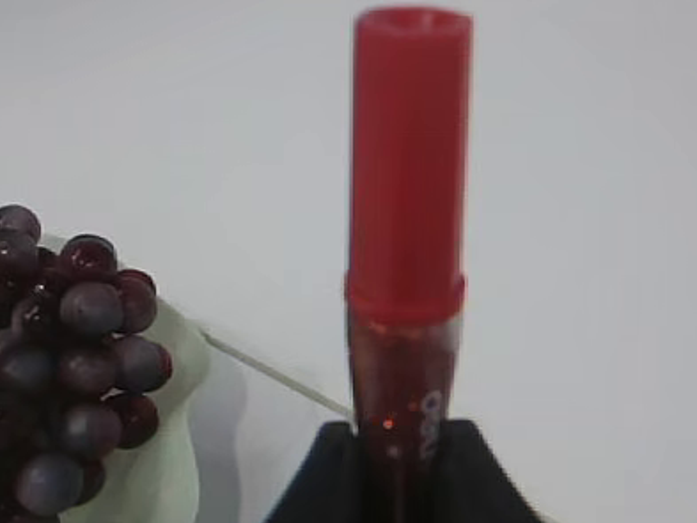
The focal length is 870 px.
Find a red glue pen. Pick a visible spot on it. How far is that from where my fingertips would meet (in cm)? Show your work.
Where the fingertips would meet: at (392, 446), depth ≈ 12.1 cm
Red glue pen: at (410, 50), depth ≈ 8.5 cm
Ahead = object depth - fingertip depth = 8.5 - 12.1 = -3.6 cm
Right of the fingertips ≈ 0.2 cm
Down from the fingertips ≈ -4.6 cm
Total distance = sqrt(ahead^2 + right^2 + down^2) = sqrt((-3.6)^2 + 0.2^2 + (-4.6)^2) = 5.8 cm
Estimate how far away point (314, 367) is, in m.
0.390
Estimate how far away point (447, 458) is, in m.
0.104
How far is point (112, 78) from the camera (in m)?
0.584
